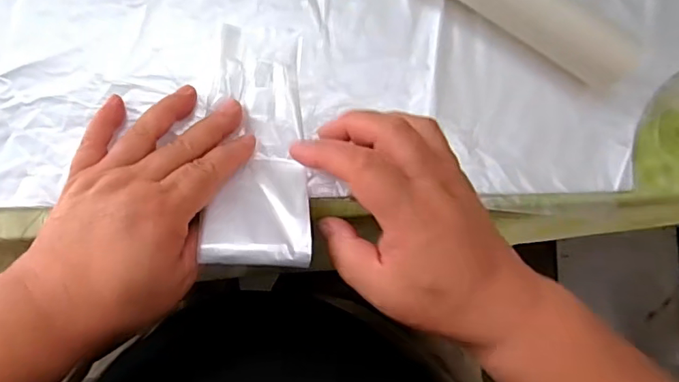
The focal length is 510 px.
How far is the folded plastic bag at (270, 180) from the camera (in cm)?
32.8
